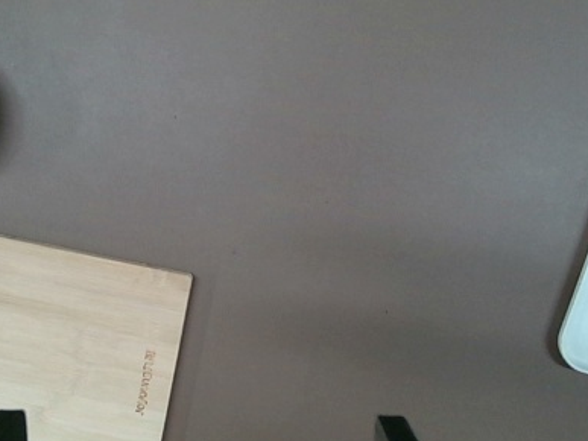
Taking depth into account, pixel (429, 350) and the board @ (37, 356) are 40 cm apart.
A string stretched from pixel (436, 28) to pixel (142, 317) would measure 41 cm.
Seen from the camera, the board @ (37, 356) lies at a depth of 58 cm.
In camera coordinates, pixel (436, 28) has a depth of 59 cm.
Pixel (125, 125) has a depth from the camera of 57 cm.
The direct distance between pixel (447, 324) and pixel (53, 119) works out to 45 cm.
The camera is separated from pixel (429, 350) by 62 cm.
